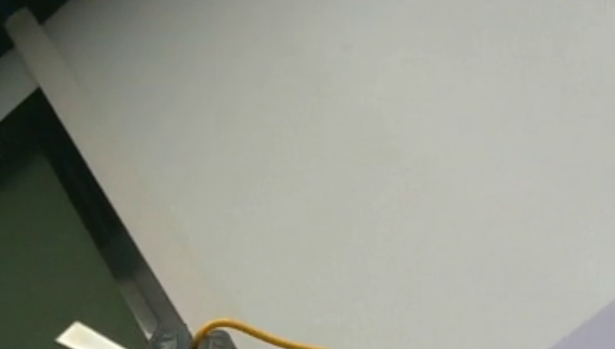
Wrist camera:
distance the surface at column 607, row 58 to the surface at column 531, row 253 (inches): 10.5
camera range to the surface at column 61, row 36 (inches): 50.1
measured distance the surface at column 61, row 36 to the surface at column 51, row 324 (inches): 21.0
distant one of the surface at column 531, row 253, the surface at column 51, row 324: surface at column 51, row 324
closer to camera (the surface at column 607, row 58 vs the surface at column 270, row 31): surface at column 607, row 58
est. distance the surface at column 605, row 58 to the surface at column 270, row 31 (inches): 18.0
